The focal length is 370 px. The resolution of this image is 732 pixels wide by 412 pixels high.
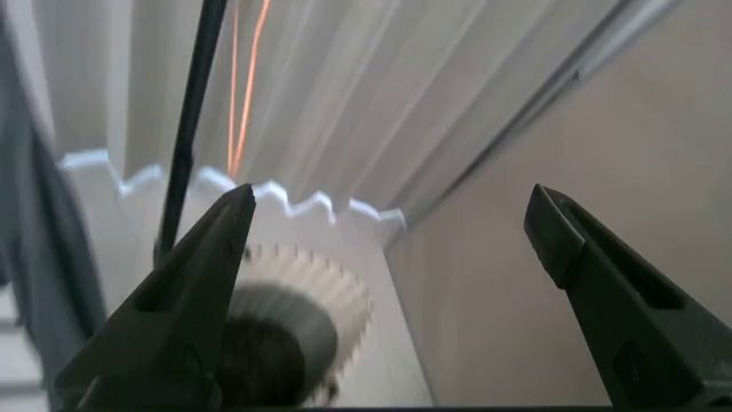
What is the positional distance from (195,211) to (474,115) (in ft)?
3.40

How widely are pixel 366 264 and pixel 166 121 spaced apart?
883 millimetres

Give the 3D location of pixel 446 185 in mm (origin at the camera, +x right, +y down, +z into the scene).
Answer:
(366, -90, 1638)

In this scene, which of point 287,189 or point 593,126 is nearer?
point 593,126

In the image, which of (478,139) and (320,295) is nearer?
(320,295)

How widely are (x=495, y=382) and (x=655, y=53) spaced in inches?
39.33

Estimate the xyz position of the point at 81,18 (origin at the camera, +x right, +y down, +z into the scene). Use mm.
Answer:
(-664, -441, 855)

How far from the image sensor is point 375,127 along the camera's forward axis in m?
1.26

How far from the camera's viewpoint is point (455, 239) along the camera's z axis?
133.1 centimetres

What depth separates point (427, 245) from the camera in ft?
4.71

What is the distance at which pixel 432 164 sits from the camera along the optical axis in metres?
1.50

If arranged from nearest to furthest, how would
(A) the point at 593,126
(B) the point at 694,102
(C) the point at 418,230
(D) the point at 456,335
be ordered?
1. (B) the point at 694,102
2. (A) the point at 593,126
3. (D) the point at 456,335
4. (C) the point at 418,230

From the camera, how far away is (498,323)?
1.14 metres

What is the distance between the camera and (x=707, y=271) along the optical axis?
2.518ft

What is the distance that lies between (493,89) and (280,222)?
0.90m

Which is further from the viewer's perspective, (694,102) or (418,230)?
(418,230)

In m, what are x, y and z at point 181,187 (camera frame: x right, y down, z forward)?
(-0.251, -0.026, 0.505)

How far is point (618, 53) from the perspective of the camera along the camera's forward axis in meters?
1.02

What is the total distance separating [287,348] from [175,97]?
2.545ft

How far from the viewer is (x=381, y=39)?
1.02 m

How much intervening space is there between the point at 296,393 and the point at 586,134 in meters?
1.05

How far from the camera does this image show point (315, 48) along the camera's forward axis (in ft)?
3.31

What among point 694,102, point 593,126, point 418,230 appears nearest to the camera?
point 694,102
